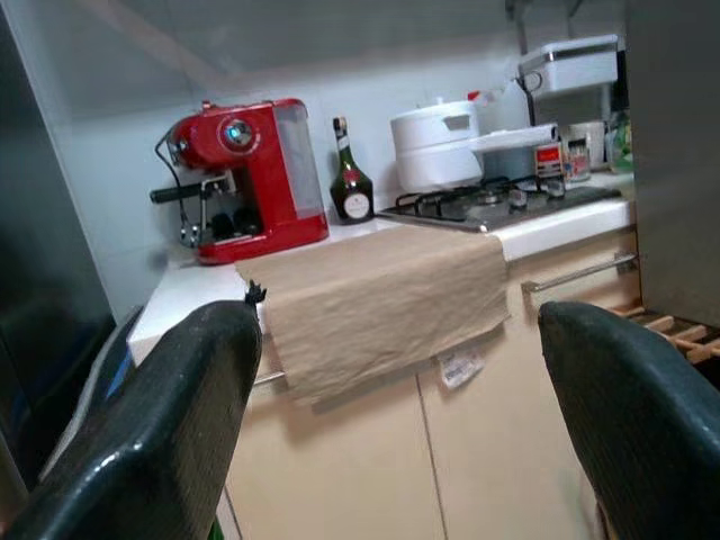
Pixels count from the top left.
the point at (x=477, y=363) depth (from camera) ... 671 millimeters
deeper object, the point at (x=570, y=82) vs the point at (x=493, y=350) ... The point at (x=570, y=82)
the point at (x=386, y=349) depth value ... 573 millimeters
